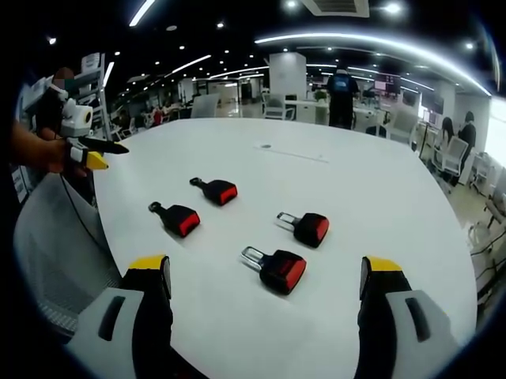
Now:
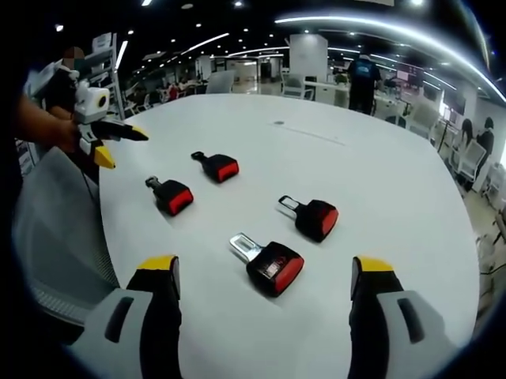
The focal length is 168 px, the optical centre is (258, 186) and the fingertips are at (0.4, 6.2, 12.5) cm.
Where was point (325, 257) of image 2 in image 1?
[323, 259]
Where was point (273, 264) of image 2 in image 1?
[282, 267]
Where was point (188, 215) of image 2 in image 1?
[197, 236]
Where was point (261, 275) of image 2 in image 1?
[273, 277]
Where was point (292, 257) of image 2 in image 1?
[297, 260]
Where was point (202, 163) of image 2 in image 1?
[202, 189]
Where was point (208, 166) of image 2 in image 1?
[208, 191]
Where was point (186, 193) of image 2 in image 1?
[194, 216]
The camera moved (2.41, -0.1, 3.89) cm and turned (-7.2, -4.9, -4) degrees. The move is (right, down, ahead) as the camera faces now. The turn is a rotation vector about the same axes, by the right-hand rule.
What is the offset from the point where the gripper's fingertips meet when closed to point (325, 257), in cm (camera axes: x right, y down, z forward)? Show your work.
Match in image 1: (323, 259)
Lens distortion: too large to triangulate
Estimated depth ≈ 18.3 cm
Right of the camera ≈ 8.3 cm
Down from the camera ≈ 9.0 cm
Offset = (right, down, depth) - fingertips = (8.3, 9.0, 18.3) - (0.4, 6.2, 12.5) = (7.9, 2.8, 5.8) cm
Is that point where the fingertips would close? no
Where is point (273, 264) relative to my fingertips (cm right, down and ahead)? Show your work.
Match in image 1: (282, 267)
Lens distortion: too large to triangulate
Estimated depth ≈ 15.4 cm
Right of the camera ≈ 1.5 cm
Down from the camera ≈ 7.9 cm
Offset = (right, down, depth) - fingertips = (1.5, 7.9, 15.4) - (0.4, 6.2, 12.5) = (1.1, 1.7, 2.9) cm
Is that point where the fingertips would close? no
